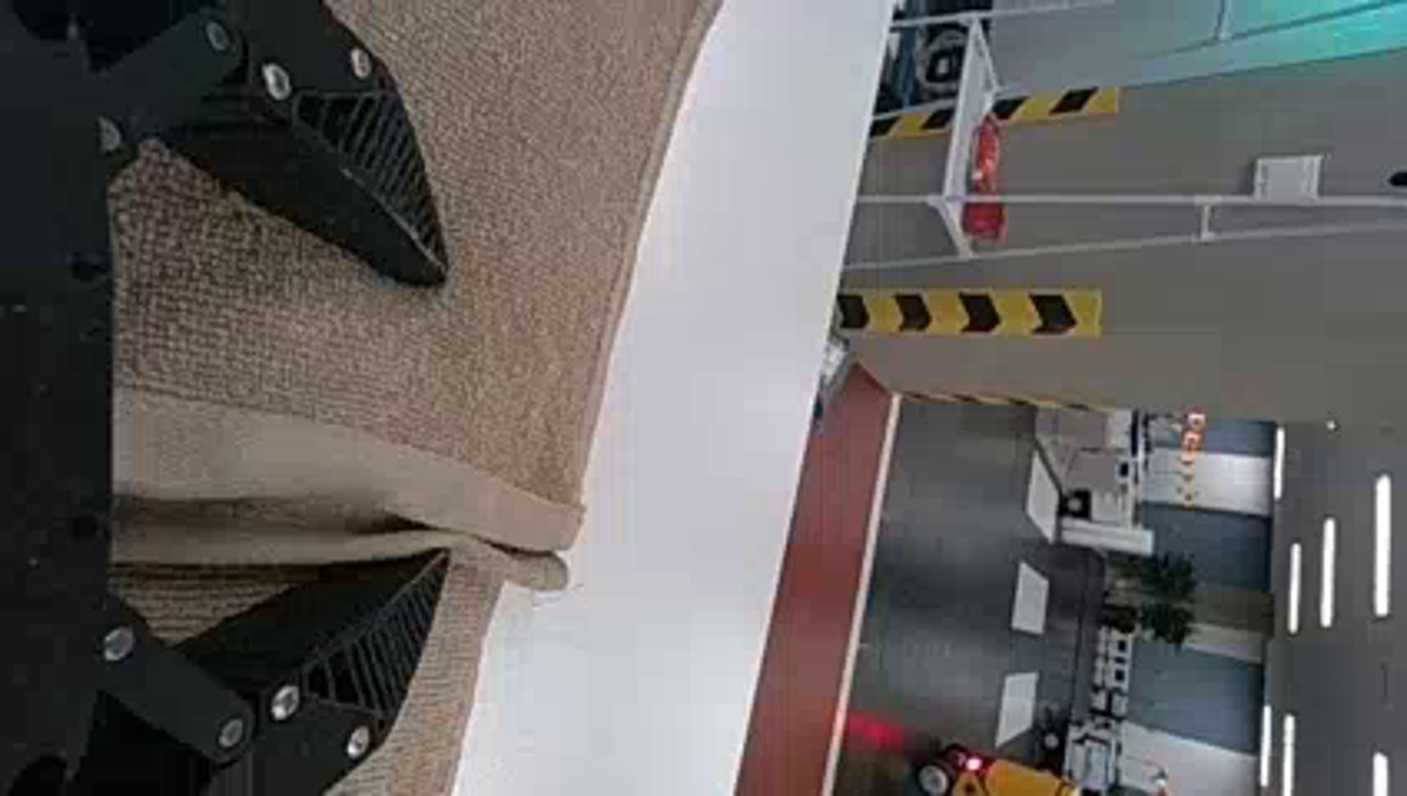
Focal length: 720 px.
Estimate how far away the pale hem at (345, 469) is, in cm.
16.5
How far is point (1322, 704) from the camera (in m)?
7.877
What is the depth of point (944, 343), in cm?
216.9
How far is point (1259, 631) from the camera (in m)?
11.481
